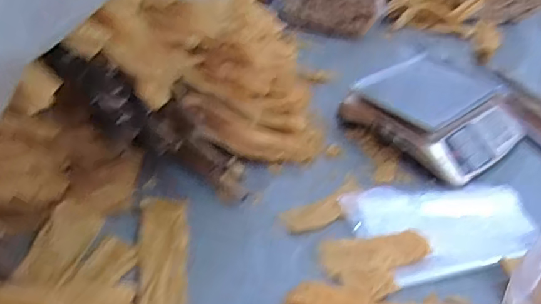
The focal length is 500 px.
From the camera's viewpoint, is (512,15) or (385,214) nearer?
(385,214)

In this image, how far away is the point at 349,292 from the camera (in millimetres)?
744

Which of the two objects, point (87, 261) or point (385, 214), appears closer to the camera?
point (87, 261)

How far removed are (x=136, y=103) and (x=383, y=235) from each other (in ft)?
1.53

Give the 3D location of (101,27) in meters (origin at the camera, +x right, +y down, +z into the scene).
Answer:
(-0.185, -0.137, 0.582)

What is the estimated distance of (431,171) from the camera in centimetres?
99.0

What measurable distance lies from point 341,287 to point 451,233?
0.26 m

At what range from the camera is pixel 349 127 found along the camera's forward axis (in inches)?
44.22

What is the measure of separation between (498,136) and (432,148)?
203 mm

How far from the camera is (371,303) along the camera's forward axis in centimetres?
73.7

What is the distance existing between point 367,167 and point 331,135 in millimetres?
114

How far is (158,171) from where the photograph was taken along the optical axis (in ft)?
3.09

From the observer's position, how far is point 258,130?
1.01 meters

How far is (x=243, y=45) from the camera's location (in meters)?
0.93

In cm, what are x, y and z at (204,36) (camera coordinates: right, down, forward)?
(-10.6, -18.8, 84.8)

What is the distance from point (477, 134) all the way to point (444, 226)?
293 millimetres

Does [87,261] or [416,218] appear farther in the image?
[416,218]

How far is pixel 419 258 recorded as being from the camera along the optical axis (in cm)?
83.1

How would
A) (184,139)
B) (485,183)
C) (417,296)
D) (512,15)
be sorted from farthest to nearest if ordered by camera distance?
(512,15) > (485,183) > (184,139) > (417,296)

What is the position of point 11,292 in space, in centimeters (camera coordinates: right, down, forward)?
(-32.6, 17.9, 65.6)

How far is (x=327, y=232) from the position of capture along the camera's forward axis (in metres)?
0.88

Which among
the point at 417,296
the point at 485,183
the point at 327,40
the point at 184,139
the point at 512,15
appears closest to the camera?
the point at 417,296

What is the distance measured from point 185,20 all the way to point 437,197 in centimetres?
55.6
